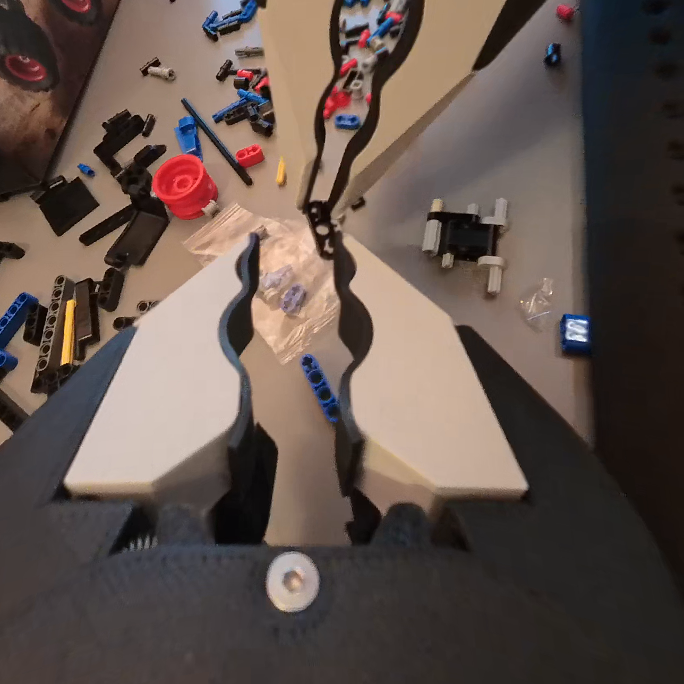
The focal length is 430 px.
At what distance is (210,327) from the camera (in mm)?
91

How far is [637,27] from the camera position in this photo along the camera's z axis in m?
0.199

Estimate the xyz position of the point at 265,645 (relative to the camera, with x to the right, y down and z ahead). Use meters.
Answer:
(-0.009, 0.030, 0.049)

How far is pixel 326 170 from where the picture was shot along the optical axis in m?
0.227

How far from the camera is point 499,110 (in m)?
0.221

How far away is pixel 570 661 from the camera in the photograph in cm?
5.1

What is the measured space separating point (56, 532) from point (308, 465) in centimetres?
12.9

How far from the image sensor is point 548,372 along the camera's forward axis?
0.180 meters

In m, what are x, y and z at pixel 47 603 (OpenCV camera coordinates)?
(-0.033, 0.028, 0.049)

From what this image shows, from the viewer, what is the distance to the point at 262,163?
9.25 inches

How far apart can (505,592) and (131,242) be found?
239mm

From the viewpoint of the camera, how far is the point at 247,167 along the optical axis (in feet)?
0.771

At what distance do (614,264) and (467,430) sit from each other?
0.451ft

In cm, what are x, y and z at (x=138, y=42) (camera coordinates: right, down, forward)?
(-16.2, -23.9, 29.2)

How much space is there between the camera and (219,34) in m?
0.277

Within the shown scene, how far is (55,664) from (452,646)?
4.0 centimetres
